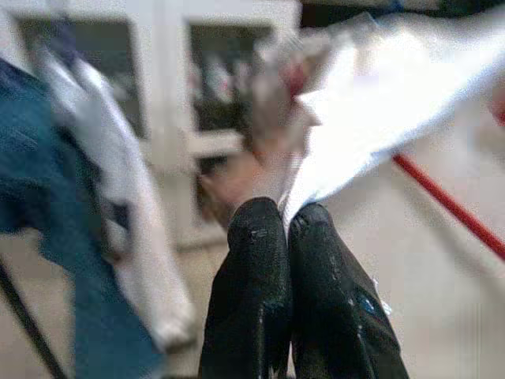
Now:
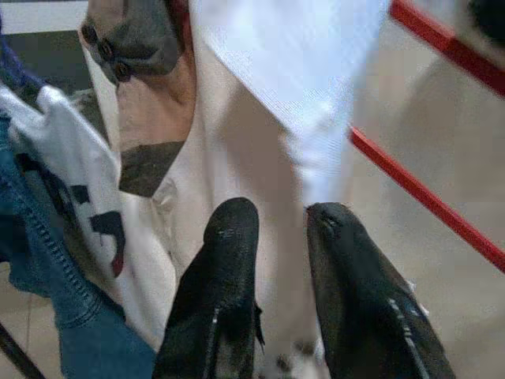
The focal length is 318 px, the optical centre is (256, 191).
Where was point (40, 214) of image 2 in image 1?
[72, 191]
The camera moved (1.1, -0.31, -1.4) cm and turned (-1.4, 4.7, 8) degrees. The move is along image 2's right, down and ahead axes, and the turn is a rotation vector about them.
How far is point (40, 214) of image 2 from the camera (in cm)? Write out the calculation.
In image 1: (72, 191)
Lens distortion: small
Corrected for the turn = (72, 191) rotated by (1.4, -4.7, -8) degrees = (37, 212)
Parallax in x = 37 − 40 = -3 px, too small to triangulate
Depth by eye ≈ 33.5 cm
